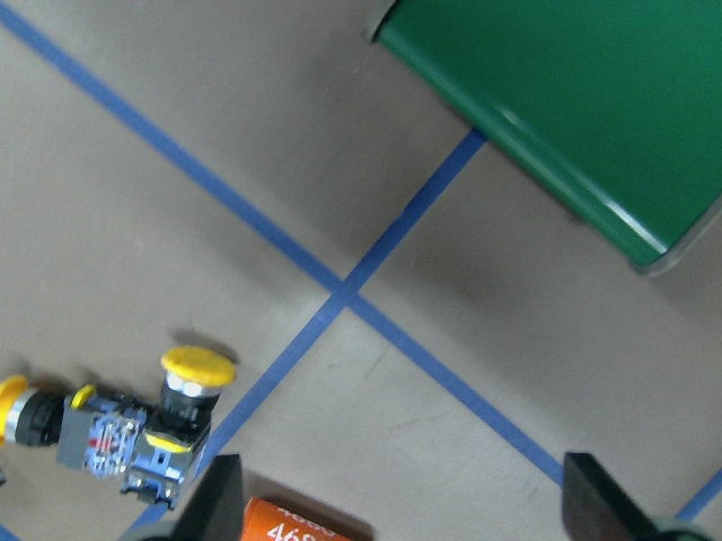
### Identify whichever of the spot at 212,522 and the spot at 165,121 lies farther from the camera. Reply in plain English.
The spot at 165,121, I'd say.

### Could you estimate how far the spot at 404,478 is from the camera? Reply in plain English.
The depth is 0.300m.

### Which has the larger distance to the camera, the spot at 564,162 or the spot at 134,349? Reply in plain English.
The spot at 134,349, it's more distant.

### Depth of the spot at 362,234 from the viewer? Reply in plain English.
Depth: 0.284m.

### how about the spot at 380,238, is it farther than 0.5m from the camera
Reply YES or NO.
NO

